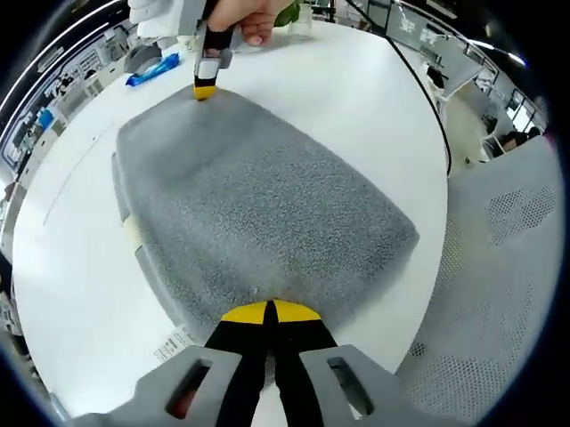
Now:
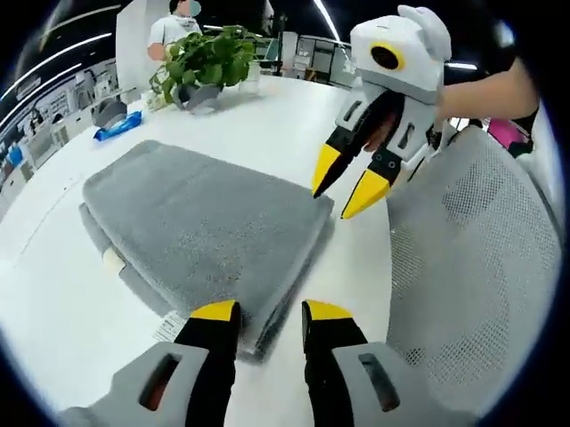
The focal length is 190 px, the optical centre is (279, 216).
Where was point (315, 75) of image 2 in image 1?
[370, 27]
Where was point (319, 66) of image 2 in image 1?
[374, 19]
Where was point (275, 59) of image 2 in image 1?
[327, 5]
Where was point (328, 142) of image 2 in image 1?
moved
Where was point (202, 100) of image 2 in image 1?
[247, 40]
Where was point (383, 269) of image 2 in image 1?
[424, 258]
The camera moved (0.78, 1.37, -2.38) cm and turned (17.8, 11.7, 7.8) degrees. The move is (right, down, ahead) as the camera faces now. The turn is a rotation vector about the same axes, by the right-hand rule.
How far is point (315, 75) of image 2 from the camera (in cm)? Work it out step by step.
Match in image 1: (370, 27)
Lens distortion: too large to triangulate
Estimated depth ≈ 583.9 cm
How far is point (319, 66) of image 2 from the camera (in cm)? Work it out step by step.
Match in image 1: (374, 19)
Lens distortion: too large to triangulate
Estimated depth ≈ 556.6 cm
